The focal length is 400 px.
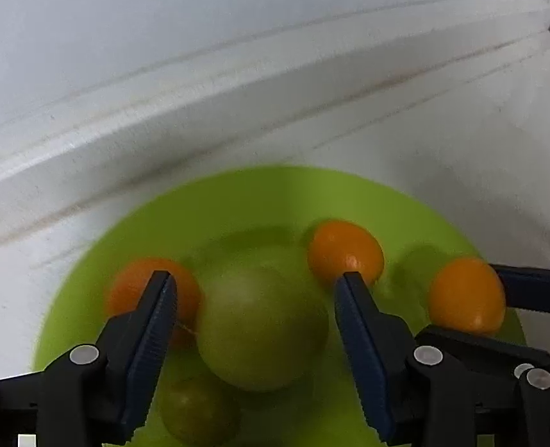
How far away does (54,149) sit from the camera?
182 mm

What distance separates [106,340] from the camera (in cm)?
8.4

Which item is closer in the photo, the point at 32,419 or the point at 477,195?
the point at 32,419

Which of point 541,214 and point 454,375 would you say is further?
point 541,214

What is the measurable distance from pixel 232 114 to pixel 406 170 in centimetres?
11.7

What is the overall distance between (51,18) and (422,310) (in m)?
0.223

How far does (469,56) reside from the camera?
0.339m

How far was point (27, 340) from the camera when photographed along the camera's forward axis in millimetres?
166

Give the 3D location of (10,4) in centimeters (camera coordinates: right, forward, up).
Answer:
(-11.5, 12.3, 9.2)

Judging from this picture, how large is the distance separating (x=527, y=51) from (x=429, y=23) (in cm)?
20.3

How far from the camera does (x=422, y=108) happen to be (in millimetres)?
284

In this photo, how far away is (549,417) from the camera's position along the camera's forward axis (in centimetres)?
5.7

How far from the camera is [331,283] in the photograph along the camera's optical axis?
176mm

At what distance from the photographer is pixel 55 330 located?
0.494ft

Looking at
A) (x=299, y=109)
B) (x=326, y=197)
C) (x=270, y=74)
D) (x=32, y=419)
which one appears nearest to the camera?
(x=32, y=419)

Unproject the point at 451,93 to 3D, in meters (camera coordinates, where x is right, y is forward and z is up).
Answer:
(0.153, 0.299, 0.107)

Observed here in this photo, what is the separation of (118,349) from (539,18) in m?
0.573
